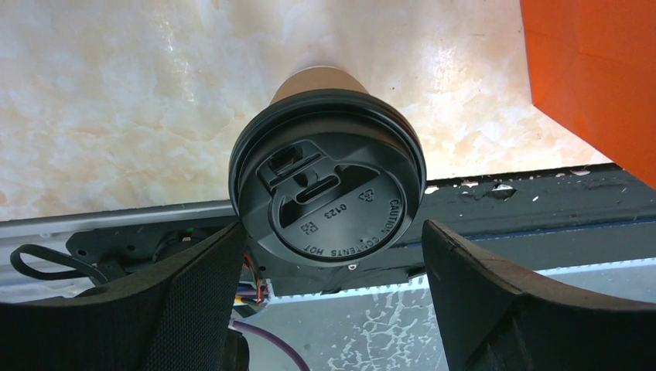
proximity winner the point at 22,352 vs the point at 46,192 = point at 22,352
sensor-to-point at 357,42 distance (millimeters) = 202
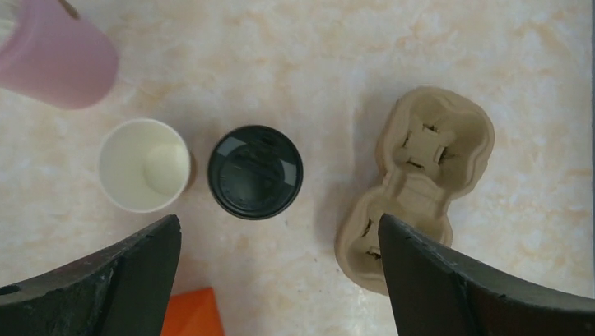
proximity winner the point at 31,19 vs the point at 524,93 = point at 31,19
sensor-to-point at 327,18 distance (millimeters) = 437
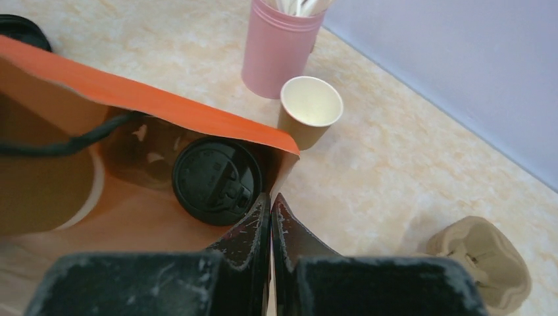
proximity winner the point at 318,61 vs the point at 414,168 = point at 414,168
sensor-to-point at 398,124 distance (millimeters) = 538
